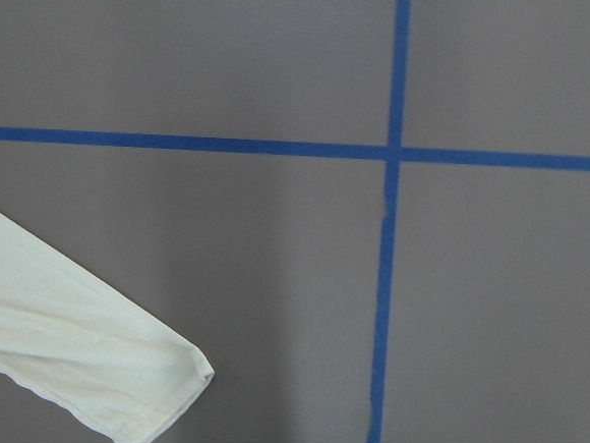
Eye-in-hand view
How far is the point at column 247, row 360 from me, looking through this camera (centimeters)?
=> 35.3
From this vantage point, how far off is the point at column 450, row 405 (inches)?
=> 13.6
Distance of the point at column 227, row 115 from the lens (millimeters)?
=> 340
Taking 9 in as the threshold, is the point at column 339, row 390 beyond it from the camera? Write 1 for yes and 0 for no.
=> 1
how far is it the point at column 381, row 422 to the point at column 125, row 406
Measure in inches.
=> 7.6
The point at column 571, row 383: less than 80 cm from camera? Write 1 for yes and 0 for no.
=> 1
